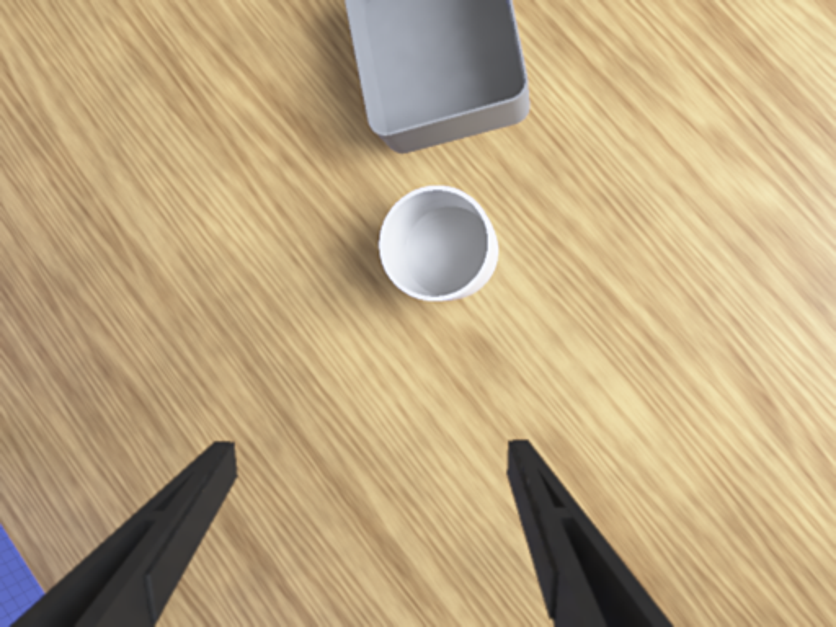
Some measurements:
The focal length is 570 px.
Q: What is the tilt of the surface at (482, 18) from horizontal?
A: roughly 0 deg
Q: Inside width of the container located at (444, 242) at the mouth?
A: roughly 71 millimeters
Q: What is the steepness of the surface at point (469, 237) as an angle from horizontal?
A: roughly 0 deg
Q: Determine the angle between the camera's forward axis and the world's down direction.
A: roughly 13 deg
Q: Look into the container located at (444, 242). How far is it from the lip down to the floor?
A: roughly 58 millimeters
